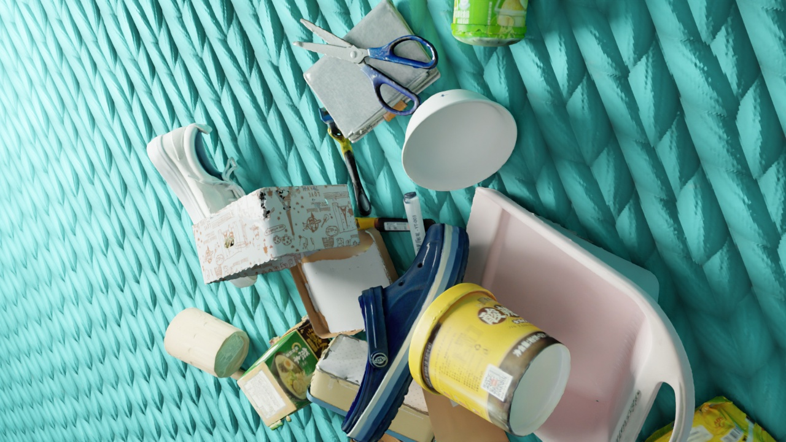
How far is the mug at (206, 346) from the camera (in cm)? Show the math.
Opposite edges: (169, 325), (244, 360)
Real size parallel to the image plane ≈ 13.4 cm
Apparent size = sqrt((244 - 169)^2 + (360 - 325)^2) = 83 px
Focal length ≈ 560 px
Depth = focal length * real size / apparent size = 560 * 13.4 / 83 = 90.4 cm
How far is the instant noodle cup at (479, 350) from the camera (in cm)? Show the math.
Opposite edges: (419, 319), (563, 394)
Real size parallel to the image plane ≈ 15.5 cm
Apparent size = sqrt((563 - 419)^2 + (394 - 319)^2) = 162 px
Depth = focal length * real size / apparent size = 560 * 15.5 / 162 = 53.6 cm
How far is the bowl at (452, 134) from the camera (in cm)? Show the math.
Opposite edges: (404, 140), (516, 140)
Real size parallel to the image plane ≈ 11.4 cm
Apparent size = 516 - 404 = 112 px
Depth = focal length * real size / apparent size = 560 * 11.4 / 112 = 57.0 cm
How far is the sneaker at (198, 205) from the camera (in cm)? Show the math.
Opposite edges: (157, 136), (253, 284)
Real size parallel to the image plane ≈ 24.8 cm
Apparent size = sqrt((253 - 157)^2 + (284 - 136)^2) = 176 px
Depth = focal length * real size / apparent size = 560 * 24.8 / 176 = 78.9 cm
